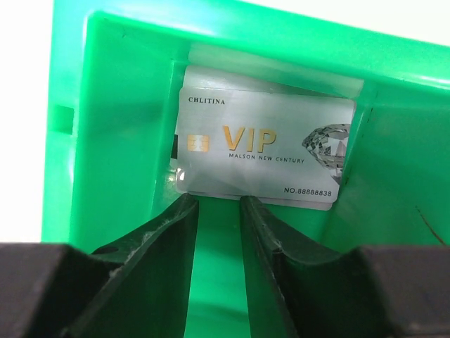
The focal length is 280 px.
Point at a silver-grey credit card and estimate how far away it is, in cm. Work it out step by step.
Location: (261, 144)
Edge pixels: (178, 141), (345, 153)
Apparent span = √((345 − 178)² + (153 − 141)²) = 167 px
True span ≈ 8.7 cm
Distance = focal length × true span ÷ apparent span = 280 × 8.7 ÷ 167 = 14.6 cm
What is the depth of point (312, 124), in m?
0.139
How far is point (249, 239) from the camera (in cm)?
11.5
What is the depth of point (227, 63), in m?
0.109
